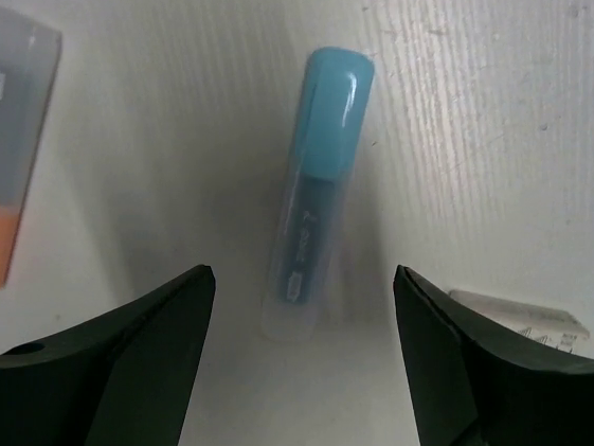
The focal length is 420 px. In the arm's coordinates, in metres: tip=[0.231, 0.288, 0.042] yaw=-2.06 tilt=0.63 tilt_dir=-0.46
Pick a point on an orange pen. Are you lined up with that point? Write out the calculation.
Orange pen: pixel (20, 49)
Going straight down, the gripper lands at: (307, 255)
Offset right in the image ≈ -0.109 m
Offset up in the image ≈ 0.079 m
Image right, in the arm's axes = (cos(yaw), sin(yaw)) = (cos(-2.06), sin(-2.06)) = (-0.470, -0.883)
Image up, in the arm's axes = (-sin(yaw), cos(yaw)) = (0.883, -0.470)
Move = offset right · image right + offset up · image up = -0.109 · (-0.470, -0.883) + 0.079 · (0.883, -0.470) = (0.121, 0.059) m
New position = tip + move = (0.231, 0.288) + (0.121, 0.059) = (0.352, 0.347) m
Length of the move = √(0.121² + 0.059²) = 0.135 m
Lined up (within 0.02 m)? 0.135 ≥ 0.02, so no
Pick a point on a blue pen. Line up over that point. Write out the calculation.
Blue pen: pixel (338, 79)
Going straight down, the gripper lands at: (307, 255)
Offset right in the image ≈ 0.012 m
Offset up in the image ≈ 0.067 m
Image right, in the arm's axes = (cos(yaw), sin(yaw)) = (cos(-2.06), sin(-2.06)) = (-0.470, -0.883)
Image up, in the arm's axes = (-sin(yaw), cos(yaw)) = (0.883, -0.470)
Move = offset right · image right + offset up · image up = 0.012 · (-0.470, -0.883) + 0.067 · (0.883, -0.470) = (0.054, -0.042) m
New position = tip + move = (0.231, 0.288) + (0.054, -0.042) = (0.285, 0.246) m
Length of the move = √(0.054² + (-0.042)²) = 0.068 m
Lined up before the move (within 0.02 m)? 0.068 ≥ 0.02, so no
